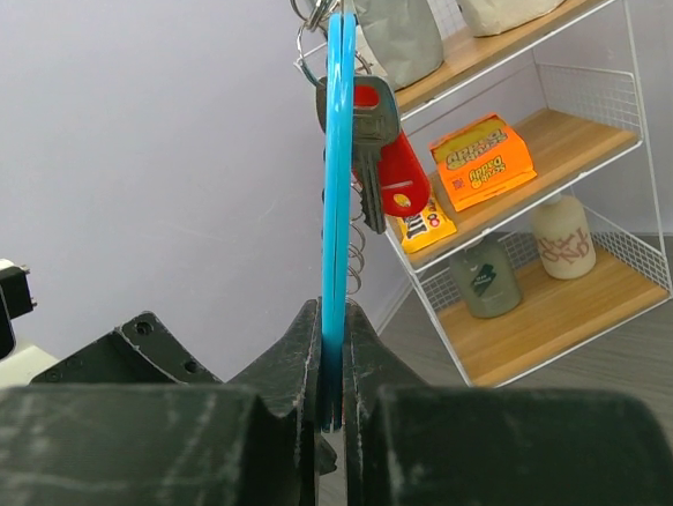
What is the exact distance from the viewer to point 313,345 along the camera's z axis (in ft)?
0.346

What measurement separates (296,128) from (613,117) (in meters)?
0.476

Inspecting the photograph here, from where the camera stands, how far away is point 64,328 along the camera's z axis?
55.9cm

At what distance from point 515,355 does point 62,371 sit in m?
0.585

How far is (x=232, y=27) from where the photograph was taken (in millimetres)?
695

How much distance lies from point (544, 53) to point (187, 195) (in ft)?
1.790

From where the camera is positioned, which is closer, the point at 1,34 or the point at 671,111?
the point at 1,34

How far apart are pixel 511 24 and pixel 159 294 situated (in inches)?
21.63

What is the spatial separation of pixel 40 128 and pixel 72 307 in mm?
219

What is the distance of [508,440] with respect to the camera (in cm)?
3.1

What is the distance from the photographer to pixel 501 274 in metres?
0.670

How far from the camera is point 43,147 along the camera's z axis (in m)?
0.539

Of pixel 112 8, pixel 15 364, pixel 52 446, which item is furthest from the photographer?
pixel 112 8

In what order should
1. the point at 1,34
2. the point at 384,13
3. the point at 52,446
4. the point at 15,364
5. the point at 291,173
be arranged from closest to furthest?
the point at 52,446
the point at 15,364
the point at 384,13
the point at 1,34
the point at 291,173

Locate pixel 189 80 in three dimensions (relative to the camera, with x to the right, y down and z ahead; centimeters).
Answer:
(-21.1, -24.9, 65.5)

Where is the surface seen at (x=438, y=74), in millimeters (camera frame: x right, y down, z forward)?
(105, -184, 466)

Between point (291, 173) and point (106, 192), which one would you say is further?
point (291, 173)

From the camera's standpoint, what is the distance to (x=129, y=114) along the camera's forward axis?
602mm

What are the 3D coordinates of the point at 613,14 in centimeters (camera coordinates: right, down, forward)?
(35.0, -30.1, 56.7)

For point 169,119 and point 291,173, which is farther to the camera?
point 291,173

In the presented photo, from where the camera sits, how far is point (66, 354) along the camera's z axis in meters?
0.560

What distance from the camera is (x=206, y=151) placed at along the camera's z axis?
67.6 cm
